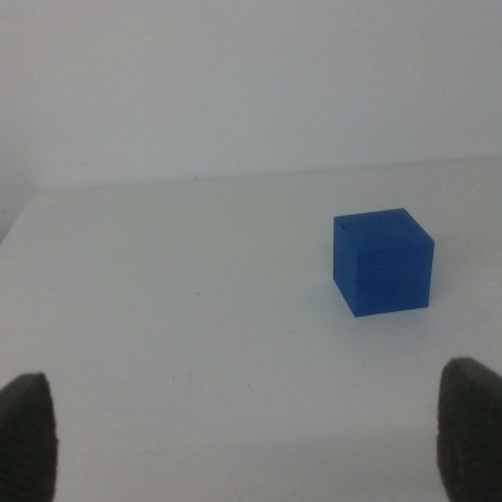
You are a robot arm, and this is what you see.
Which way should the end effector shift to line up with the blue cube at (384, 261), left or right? Right
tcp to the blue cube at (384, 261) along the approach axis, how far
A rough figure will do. 0.27 m
